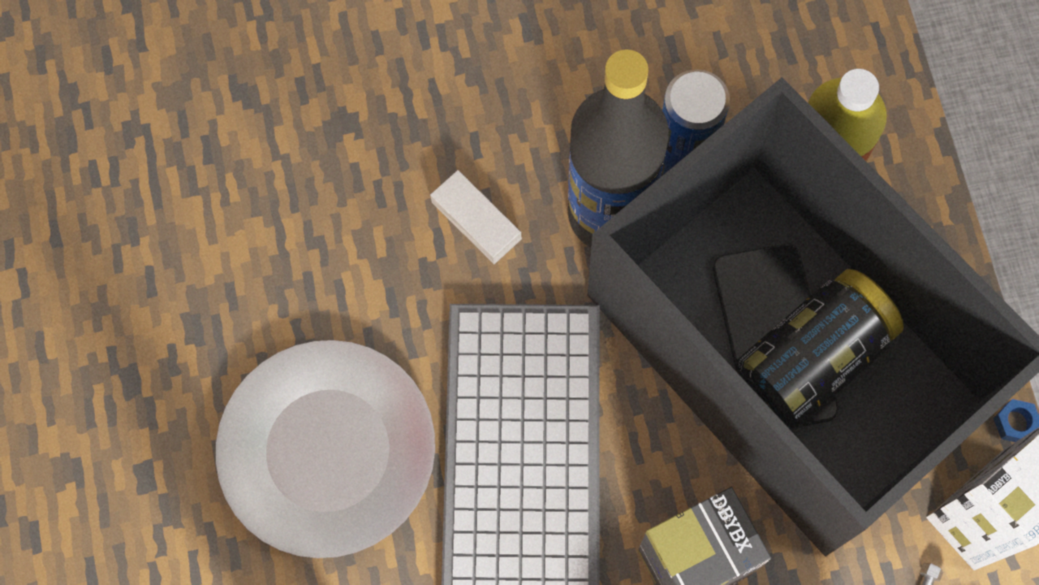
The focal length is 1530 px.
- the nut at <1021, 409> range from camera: 1.29m
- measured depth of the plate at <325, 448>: 1.30m
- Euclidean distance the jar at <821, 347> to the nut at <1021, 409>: 0.20m
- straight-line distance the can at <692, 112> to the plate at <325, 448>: 0.42m
